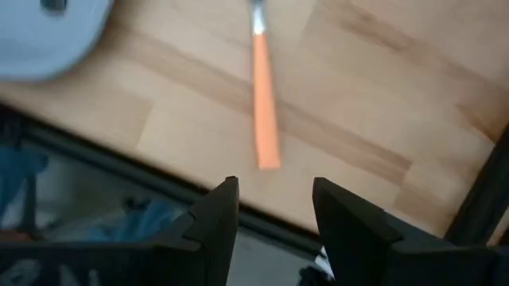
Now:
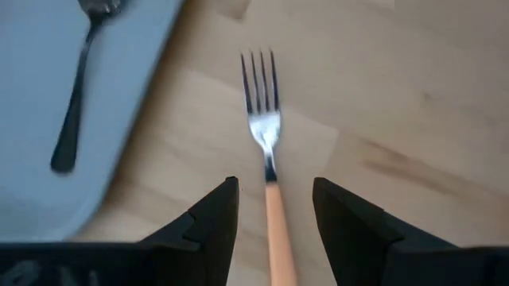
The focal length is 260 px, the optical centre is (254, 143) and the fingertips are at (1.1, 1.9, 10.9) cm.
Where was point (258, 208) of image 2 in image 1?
[244, 57]
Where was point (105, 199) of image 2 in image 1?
[97, 44]
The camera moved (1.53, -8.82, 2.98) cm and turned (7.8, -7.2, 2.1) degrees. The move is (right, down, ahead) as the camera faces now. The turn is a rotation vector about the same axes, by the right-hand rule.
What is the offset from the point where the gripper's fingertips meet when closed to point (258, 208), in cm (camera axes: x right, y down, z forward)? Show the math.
Same point in image 1: (244, 57)
Lens distortion: small
With the camera's turn undone = (244, 57) rotated by (-7.8, 7.2, -2.1) degrees = (274, 94)
Shift in y = 94 - 208 = -114 px
Pixels from centre = 94 - 143 = -49 px
Depth = (focal length * move down - pixels from centre * move ahead) / shift = (260 * (-8.82) - (-49) * 2.98) / (-114) = (-2293.2 - (-146.02)) / (-114) = -2147.18 / (-114) = 18.8 cm
Right of the camera = (x - centre x) * depth / focal length = (258 - 254) * 18.8 / 260 = 0.3 cm
Down from the camera = (y - centre y) * depth / focal length = (208 - 143) * 18.8 / 260 = 4.7 cm
Offset = (right, down, depth) - fingertips = (0.3, 4.7, 18.8) - (1.1, 1.9, 10.9) = (-0.8, 2.8, 7.9) cm
Between the fingers? no
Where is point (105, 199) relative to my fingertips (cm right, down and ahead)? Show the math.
Same point in image 1: (97, 44)
Lens distortion: small
With the camera's turn undone = (97, 44) rotated by (-7.8, 7.2, -2.1) degrees = (141, 92)
Shift in y = 92 - 199 = -107 px
Pixels from centre = 92 - 143 = -51 px
Depth = (focal length * move down - pixels from centre * move ahead) / shift = (260 * (-8.82) - (-51) * 2.98) / (-107) = (-2293.2 - (-151.98)) / (-107) = -2141.22 / (-107) = 20.0 cm
Right of the camera ~ -11.6 cm
Down from the camera ~ 4.4 cm
Offset = (right, down, depth) - fingertips = (-11.6, 4.4, 20.0) - (1.1, 1.9, 10.9) = (-12.7, 2.5, 9.1) cm
Between the fingers? no
